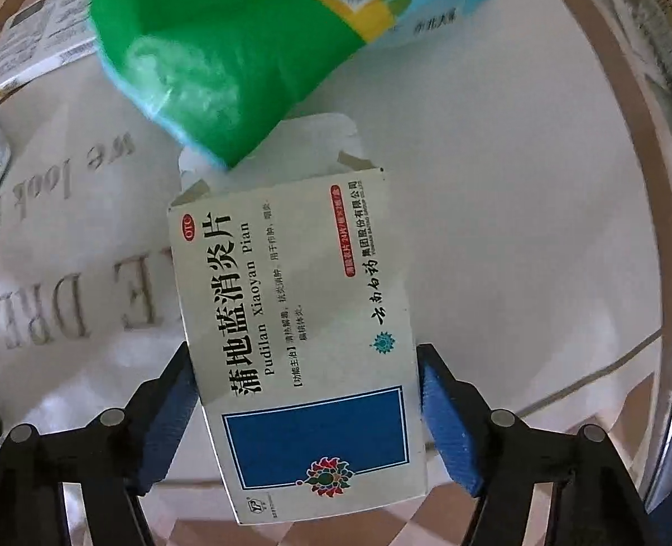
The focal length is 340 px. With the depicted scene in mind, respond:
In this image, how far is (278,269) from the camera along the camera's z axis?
0.090m

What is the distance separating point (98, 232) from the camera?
0.109 metres

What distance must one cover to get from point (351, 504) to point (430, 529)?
67 millimetres

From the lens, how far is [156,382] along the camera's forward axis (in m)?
0.079

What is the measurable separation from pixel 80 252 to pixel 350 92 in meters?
0.123

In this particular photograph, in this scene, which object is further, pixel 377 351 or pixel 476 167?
pixel 476 167

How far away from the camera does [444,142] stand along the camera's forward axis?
119 mm

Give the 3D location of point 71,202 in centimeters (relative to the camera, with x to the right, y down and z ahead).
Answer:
(-10.7, -2.8, 10.7)

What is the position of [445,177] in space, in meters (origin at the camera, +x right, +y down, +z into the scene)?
(0.041, -0.035, 0.119)

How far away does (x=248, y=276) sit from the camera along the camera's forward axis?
0.291ft

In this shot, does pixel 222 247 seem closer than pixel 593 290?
Yes

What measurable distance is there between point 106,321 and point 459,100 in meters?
0.164

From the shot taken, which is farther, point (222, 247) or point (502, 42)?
point (502, 42)

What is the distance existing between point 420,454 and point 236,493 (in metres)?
0.057

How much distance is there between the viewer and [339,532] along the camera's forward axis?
119mm

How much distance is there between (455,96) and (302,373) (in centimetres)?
11.6

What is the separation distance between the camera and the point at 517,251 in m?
0.121

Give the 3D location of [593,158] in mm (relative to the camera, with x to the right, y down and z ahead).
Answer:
(124, -52, 123)

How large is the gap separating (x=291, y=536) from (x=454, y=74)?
0.209m

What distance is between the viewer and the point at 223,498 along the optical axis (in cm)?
11.6

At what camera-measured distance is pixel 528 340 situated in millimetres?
121
